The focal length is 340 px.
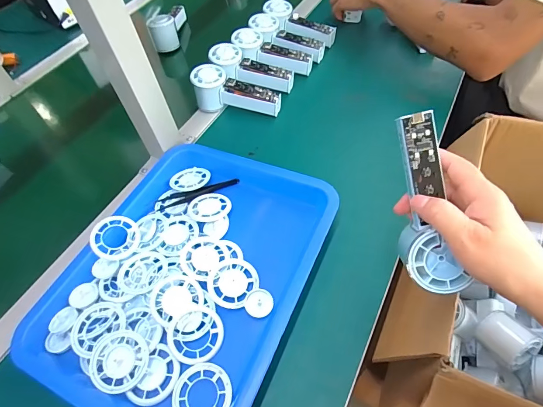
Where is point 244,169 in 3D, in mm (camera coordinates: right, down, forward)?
(-39, -50, 498)

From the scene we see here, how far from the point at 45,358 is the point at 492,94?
2.943 feet

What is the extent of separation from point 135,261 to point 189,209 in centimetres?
9.3

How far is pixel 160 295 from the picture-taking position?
38.2cm

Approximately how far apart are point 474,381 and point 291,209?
256mm

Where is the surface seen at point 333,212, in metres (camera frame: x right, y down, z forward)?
(0.075, 0.011, 0.415)

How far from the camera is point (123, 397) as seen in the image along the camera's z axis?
34.0 centimetres

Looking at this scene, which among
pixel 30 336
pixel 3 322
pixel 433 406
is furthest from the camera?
pixel 3 322

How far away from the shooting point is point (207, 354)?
1.172 ft

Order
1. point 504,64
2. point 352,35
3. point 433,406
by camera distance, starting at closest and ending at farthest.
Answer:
1. point 433,406
2. point 504,64
3. point 352,35

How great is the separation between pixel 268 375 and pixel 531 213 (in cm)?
51.9

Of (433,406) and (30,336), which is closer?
(433,406)

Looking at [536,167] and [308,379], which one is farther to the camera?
[536,167]

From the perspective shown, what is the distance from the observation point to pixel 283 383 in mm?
342

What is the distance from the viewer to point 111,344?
1.185 ft

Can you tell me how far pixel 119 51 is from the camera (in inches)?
15.46

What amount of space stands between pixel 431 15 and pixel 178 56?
0.515 metres

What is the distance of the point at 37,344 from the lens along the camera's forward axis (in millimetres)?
371

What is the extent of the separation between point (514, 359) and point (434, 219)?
302mm

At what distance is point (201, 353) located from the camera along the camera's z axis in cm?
35.8

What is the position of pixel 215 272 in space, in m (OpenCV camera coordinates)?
(-0.065, 0.081, 0.402)

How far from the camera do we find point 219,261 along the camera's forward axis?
413 mm

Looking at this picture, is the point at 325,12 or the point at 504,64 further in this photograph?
the point at 325,12
